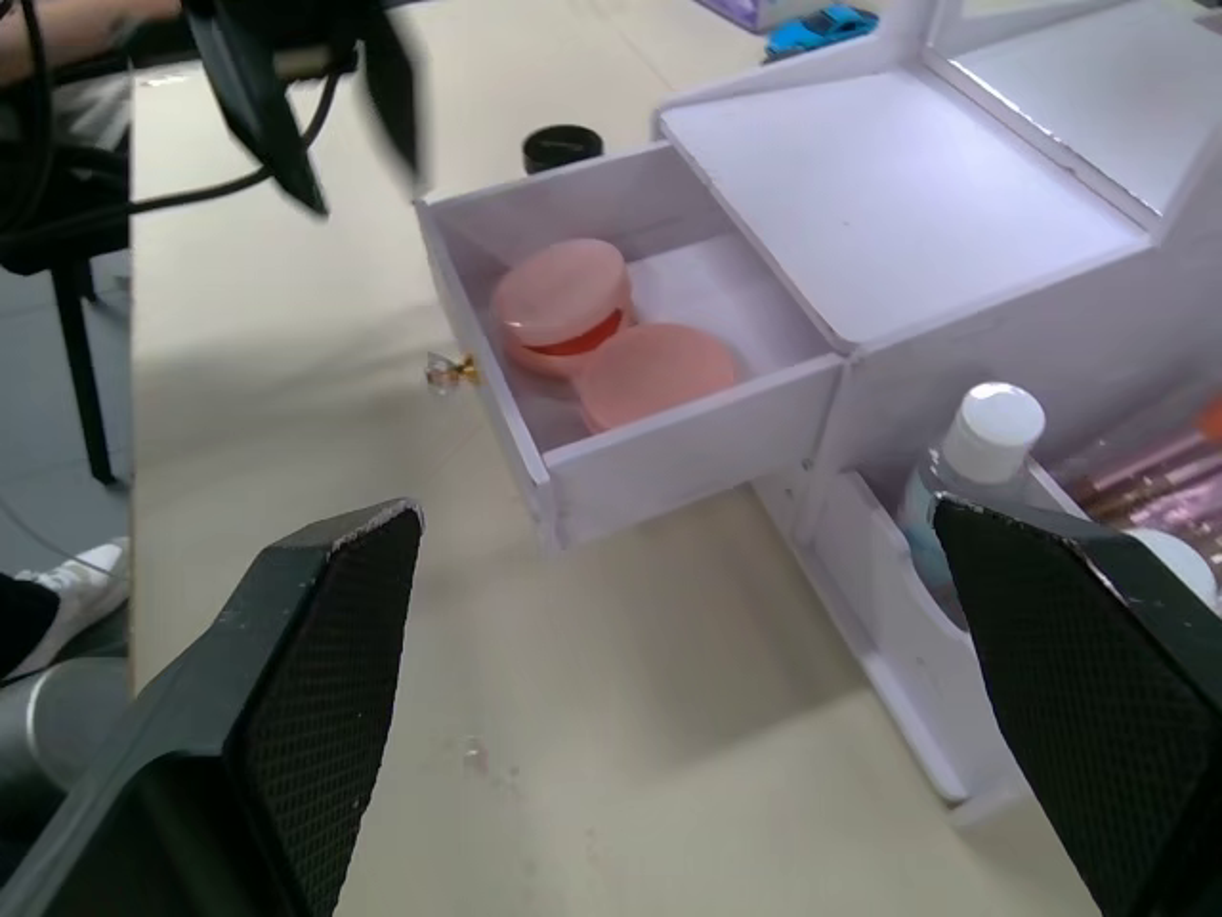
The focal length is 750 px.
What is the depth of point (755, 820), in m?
0.259
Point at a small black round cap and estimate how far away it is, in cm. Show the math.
Pixel: (564, 146)
Edges: (524, 154), (598, 134)
Apparent span = sqrt((598 - 524)**2 + (154 - 134)**2) = 77 px
Actual span ~ 5.0 cm
Depth = focal length * actual span / apparent span = 750 * 5.0 / 77 = 48.7 cm
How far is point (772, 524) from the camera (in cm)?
33.0
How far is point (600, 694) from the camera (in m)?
0.286
